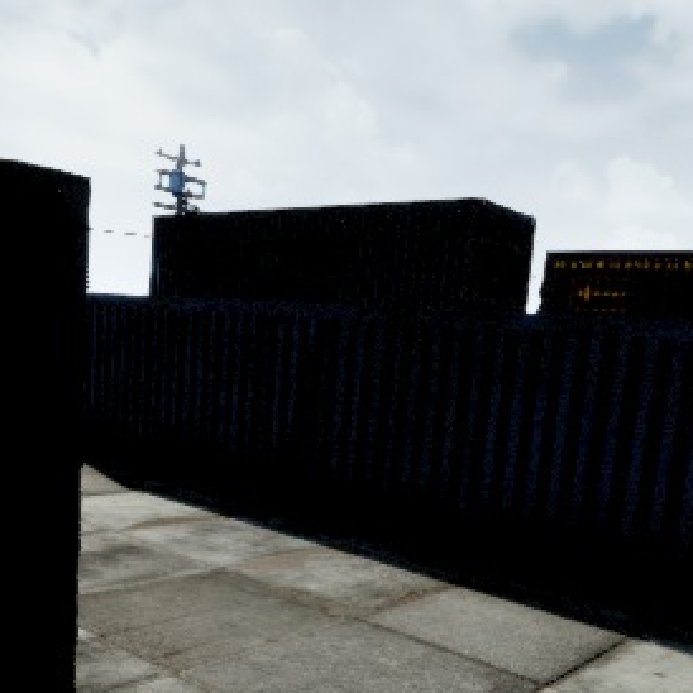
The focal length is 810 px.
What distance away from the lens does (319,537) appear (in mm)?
10256

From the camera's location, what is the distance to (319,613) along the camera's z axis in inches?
285

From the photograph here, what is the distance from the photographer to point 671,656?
674 centimetres

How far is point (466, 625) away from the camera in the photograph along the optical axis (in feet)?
23.5

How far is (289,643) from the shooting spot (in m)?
6.42

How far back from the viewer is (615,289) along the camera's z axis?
24728 millimetres

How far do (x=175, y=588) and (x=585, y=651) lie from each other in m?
3.92

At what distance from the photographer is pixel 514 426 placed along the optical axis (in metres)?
9.15

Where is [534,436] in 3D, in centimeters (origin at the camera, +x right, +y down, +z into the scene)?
(213, 106, 898)

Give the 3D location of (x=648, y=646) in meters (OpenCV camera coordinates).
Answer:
(2.78, 2.77, 6.96)

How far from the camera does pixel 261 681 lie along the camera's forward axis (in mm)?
5624

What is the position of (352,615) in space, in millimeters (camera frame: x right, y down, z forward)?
(64, 2543, 7238)

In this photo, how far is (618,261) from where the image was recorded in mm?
24758
